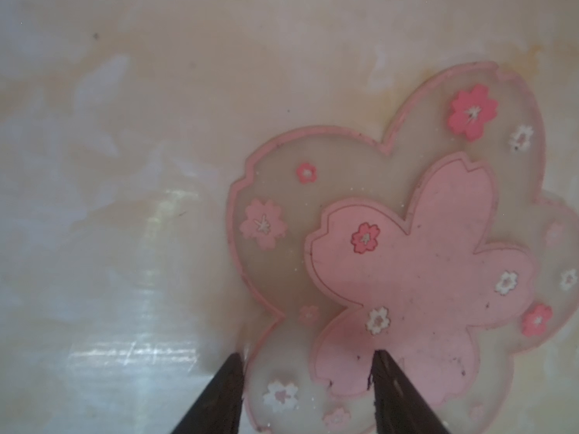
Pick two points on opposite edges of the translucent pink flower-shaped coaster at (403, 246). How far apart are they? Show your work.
Physical size ≈ 13.3 cm
Edges: (268, 329), (572, 211)
Size in pixels = √((572 - 268)² + (329 - 211)²) = 326 px
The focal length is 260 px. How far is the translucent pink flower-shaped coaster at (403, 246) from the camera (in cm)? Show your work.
Distance from the camera = focal length · physical size / size in pixels = 260 · 13.3 / 326 = 10.6 cm
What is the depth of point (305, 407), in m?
0.106
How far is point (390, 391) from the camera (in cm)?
7.5
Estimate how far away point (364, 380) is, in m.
0.109
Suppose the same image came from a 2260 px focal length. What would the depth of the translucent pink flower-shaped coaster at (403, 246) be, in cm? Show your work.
Distance from the camera = focal length · physical size / size in pixels = 2260 · 13.3 / 326 = 92.2 cm
